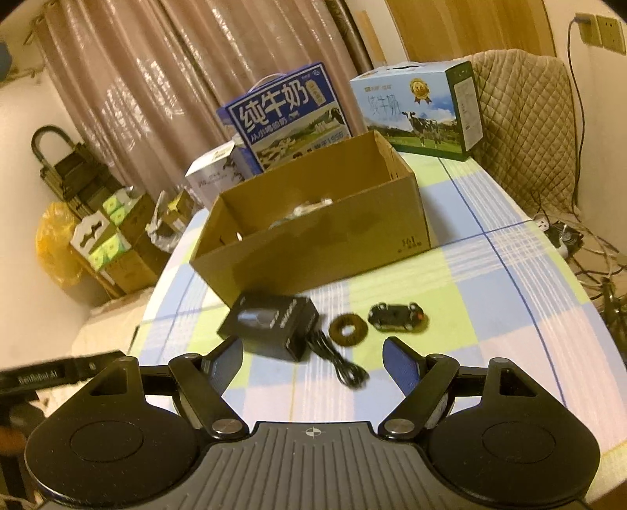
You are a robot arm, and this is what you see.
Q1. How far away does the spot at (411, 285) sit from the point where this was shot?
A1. 38.2 cm

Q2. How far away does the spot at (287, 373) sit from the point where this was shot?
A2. 36.1 cm

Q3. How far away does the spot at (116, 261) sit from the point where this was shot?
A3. 119.9 cm

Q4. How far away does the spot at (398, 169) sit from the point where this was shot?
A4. 40.8 cm

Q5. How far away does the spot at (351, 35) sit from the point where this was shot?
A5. 109.0 cm

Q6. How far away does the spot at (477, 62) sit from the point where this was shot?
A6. 50.9 cm

